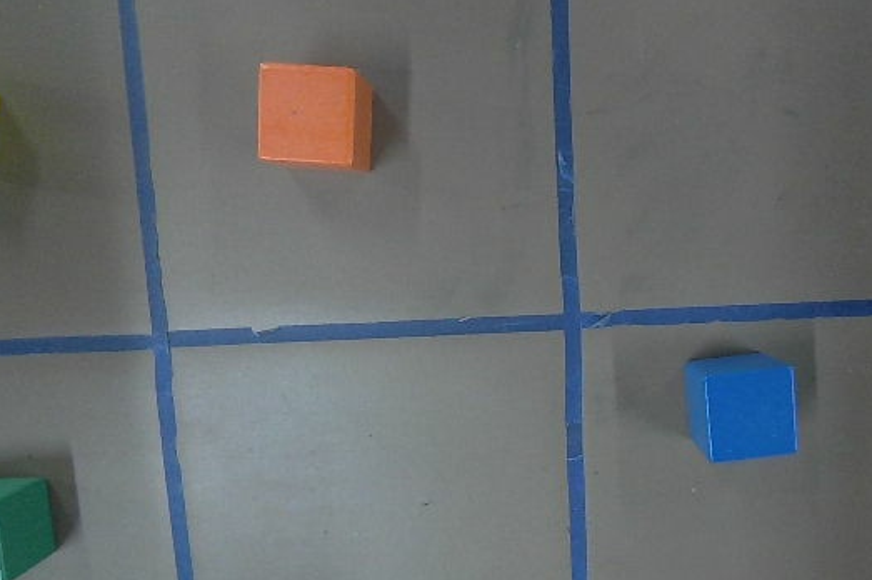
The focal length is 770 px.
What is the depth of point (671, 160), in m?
0.45
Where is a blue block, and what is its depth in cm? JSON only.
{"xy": [742, 397], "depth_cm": 41.6}
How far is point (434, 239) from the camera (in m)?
0.45
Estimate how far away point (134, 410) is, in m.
0.47
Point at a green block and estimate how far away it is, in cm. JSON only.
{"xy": [20, 535], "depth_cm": 44.7}
